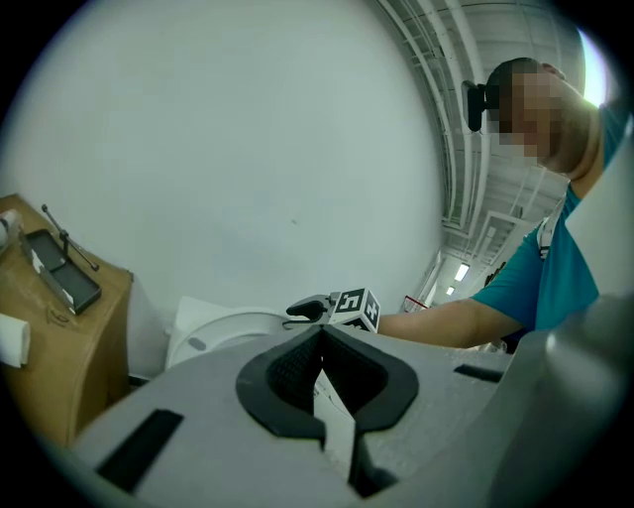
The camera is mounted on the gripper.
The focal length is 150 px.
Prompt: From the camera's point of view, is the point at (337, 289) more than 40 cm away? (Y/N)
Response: Y

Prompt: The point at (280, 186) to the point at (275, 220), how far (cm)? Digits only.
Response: 11.8

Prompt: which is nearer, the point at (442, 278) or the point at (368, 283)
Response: point at (368, 283)

